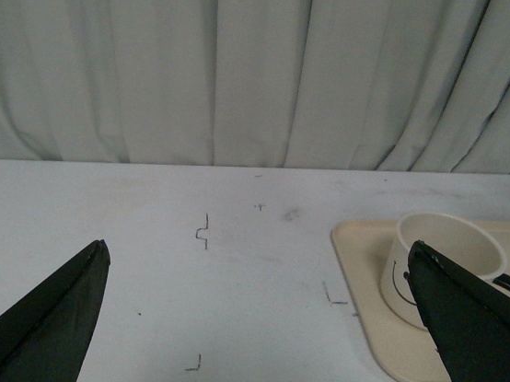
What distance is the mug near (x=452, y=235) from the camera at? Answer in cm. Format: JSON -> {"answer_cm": 37.5}
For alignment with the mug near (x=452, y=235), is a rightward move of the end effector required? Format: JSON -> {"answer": true}
